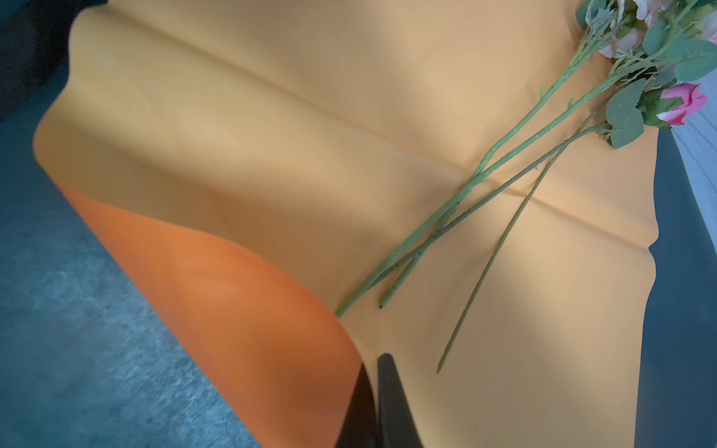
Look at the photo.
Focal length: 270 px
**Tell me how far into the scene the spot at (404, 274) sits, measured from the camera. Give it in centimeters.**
20.7 centimeters

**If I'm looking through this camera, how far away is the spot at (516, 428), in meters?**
0.246 meters

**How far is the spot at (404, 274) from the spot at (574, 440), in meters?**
0.272 meters

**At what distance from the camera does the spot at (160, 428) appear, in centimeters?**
15.1 centimeters

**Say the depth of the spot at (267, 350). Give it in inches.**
5.4 inches

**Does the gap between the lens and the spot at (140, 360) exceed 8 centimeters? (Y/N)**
Y

